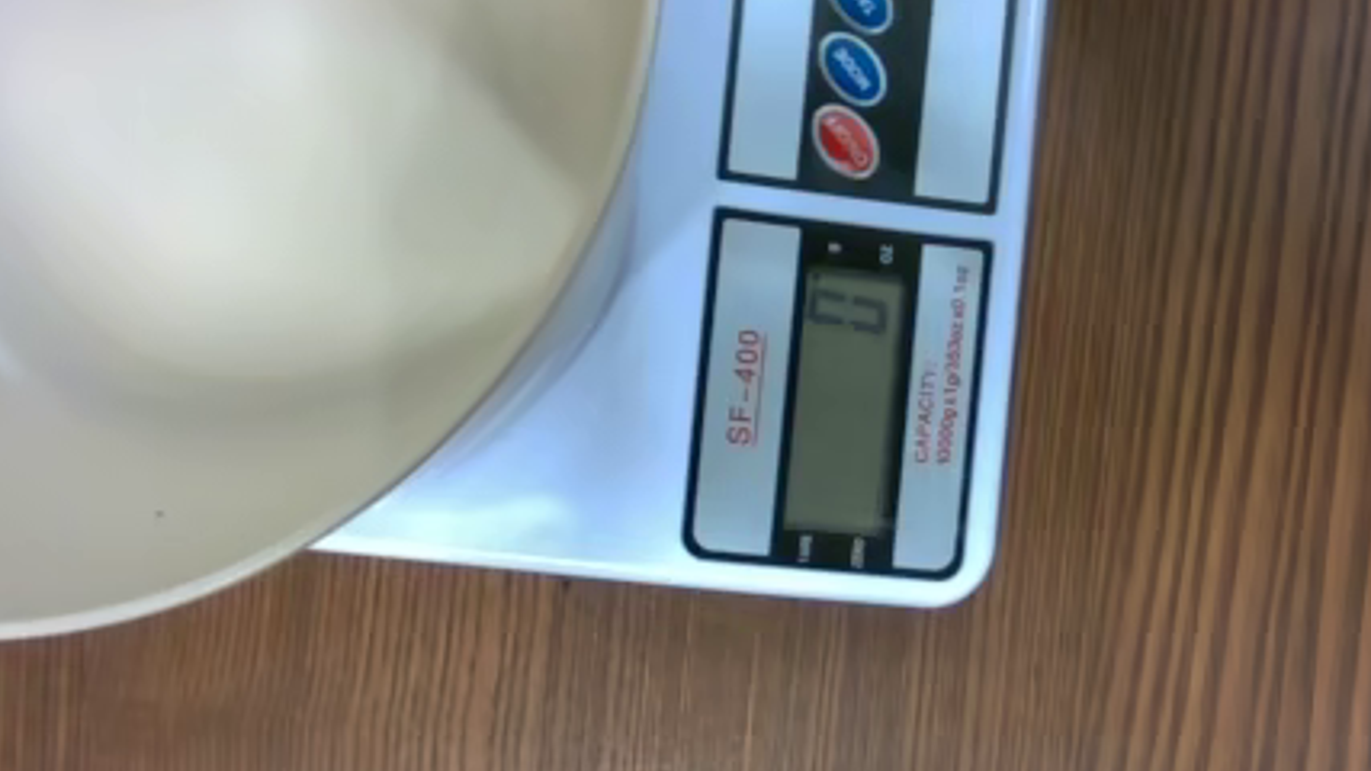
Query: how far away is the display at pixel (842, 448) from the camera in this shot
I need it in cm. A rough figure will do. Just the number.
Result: 20
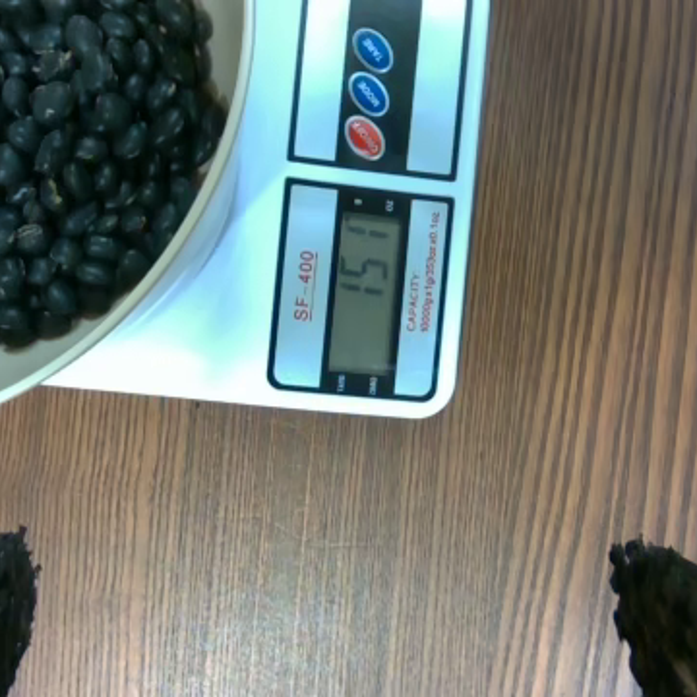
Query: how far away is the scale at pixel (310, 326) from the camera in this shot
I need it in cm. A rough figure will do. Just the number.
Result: 20
